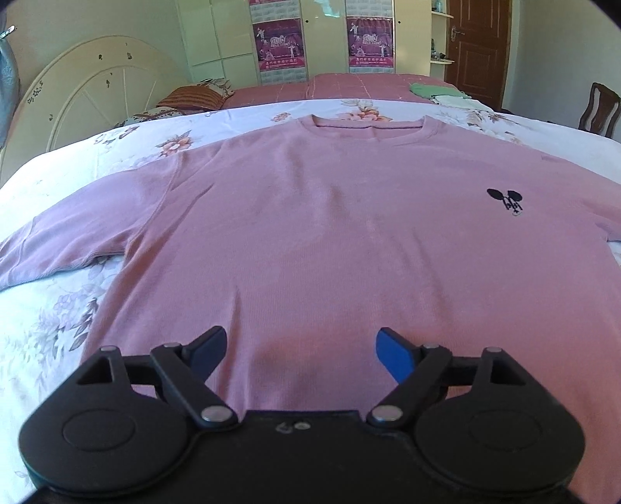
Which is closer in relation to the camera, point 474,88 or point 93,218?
point 93,218

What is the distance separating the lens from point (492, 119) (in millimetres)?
375

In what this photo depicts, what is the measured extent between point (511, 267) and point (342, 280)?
0.439 ft

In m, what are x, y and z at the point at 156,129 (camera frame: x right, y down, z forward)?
(-0.275, -0.250, 0.448)

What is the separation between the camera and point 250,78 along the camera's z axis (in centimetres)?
202.2

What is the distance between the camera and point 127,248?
0.764 feet

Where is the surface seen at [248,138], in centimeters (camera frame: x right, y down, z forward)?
(-7.3, -16.8, 35.7)

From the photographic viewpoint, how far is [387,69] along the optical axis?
1961 millimetres

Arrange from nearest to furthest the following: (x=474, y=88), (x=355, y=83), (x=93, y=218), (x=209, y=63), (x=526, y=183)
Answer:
(x=526, y=183) → (x=93, y=218) → (x=355, y=83) → (x=209, y=63) → (x=474, y=88)

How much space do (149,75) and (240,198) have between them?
176.1 cm

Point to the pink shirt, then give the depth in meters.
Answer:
(310, 216), 0.239 meters

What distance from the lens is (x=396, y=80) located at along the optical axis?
56.97 inches

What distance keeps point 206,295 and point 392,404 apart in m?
0.161

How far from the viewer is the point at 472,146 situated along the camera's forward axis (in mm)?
307

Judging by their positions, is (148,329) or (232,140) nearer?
(148,329)

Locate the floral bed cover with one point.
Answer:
[51,310]

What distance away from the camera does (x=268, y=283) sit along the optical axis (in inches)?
7.78

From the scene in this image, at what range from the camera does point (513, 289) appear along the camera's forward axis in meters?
0.168

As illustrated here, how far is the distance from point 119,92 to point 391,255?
5.269 feet
